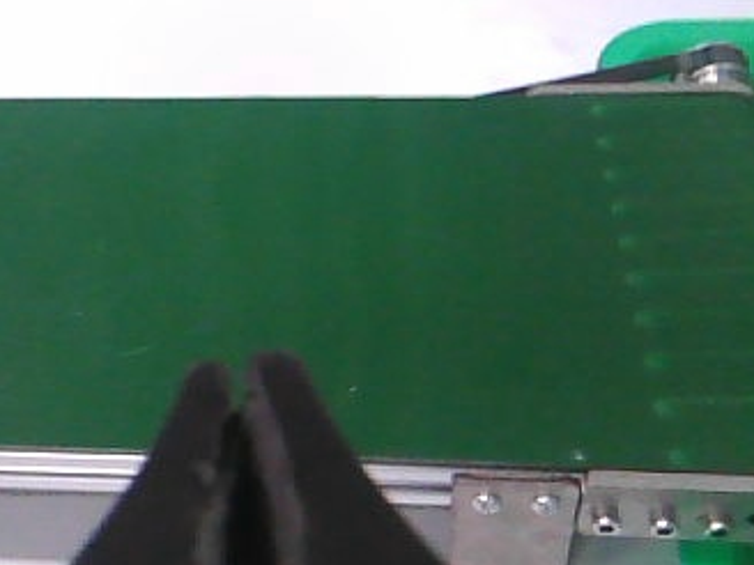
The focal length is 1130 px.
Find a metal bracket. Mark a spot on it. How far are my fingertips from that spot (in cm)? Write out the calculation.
Where the fingertips would meet: pixel (260, 449), depth: about 11.7 cm
Metal bracket: pixel (511, 515), depth: about 31.7 cm
Forward = object depth - fingertip depth = 31.7 - 11.7 = 20.0 cm
Right of the fingertips: about 7.5 cm
Down from the fingertips: about 7.3 cm
Distance = sqrt(forward^2 + right^2 + down^2) = sqrt(20.0^2 + 7.5^2 + 7.3^2) = 22.6 cm
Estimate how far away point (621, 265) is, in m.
0.351
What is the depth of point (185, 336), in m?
0.347
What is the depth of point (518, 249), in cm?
35.9
